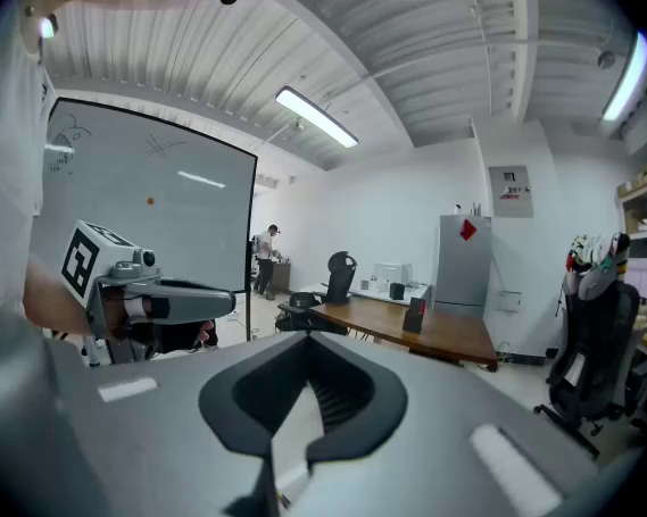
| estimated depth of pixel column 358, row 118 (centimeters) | 187 |
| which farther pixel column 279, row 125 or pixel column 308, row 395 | pixel column 279, row 125 |
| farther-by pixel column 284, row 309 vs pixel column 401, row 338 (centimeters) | 59 |
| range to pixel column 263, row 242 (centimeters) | 312 |
